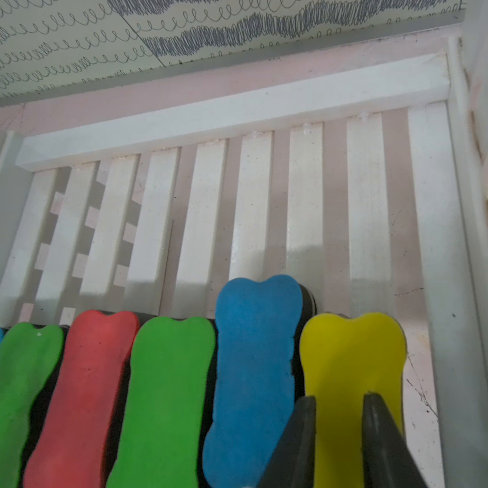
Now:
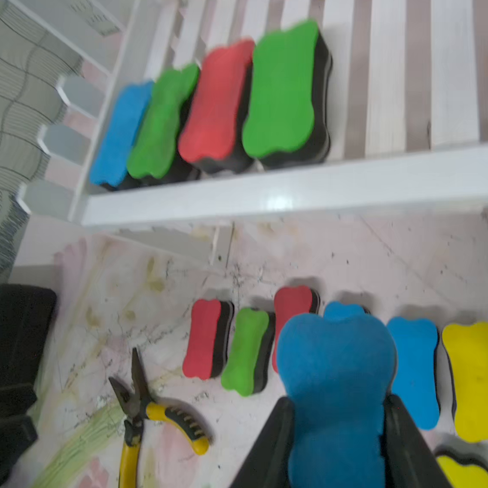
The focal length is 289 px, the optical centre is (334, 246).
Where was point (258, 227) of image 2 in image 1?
hidden
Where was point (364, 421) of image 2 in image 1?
moved
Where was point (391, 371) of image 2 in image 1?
moved
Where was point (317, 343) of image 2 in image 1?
moved
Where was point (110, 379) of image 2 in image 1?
out of view
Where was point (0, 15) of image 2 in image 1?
out of view
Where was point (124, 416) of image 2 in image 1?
out of view
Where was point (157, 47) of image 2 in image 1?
[26, 236]
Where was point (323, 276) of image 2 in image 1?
hidden
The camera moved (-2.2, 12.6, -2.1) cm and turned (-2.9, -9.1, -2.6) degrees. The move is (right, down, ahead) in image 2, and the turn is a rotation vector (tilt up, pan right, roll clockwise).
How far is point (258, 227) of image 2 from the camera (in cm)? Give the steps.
In image 1: hidden, so can't triangulate
Depth ~ 32.0 cm
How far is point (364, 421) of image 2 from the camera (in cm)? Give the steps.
In image 1: it moved, so can't triangulate
Depth ~ 8.1 cm
